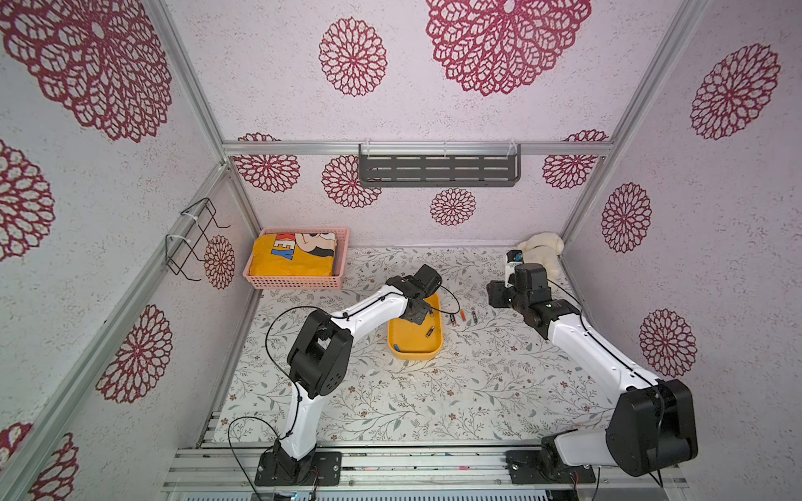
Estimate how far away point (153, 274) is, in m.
0.667
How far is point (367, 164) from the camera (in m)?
0.949
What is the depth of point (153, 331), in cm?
71.4
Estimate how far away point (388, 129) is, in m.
0.926
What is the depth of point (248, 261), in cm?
109.2
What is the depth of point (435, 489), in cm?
73.3
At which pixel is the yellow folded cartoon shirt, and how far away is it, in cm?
(313, 254), 112.8 cm
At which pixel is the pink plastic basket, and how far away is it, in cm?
(280, 257), 109.2 cm
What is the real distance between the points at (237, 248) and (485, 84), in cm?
93.0
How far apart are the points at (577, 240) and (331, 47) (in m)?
1.056
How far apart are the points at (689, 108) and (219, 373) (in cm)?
143.8
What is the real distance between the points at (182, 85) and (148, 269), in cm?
48.9
